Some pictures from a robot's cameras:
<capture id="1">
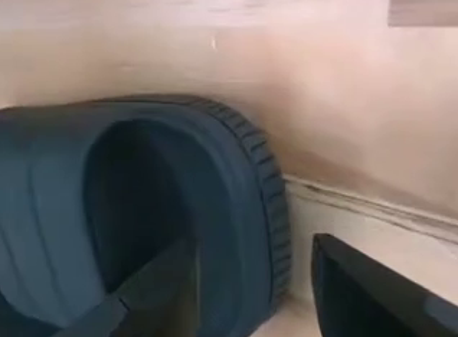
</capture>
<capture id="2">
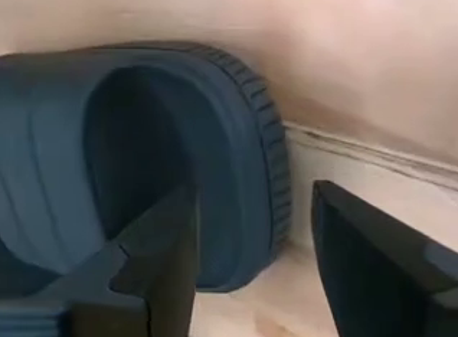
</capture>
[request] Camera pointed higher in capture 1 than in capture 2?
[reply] Yes
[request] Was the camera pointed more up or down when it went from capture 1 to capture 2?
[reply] Down
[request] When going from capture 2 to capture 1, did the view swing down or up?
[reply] Up
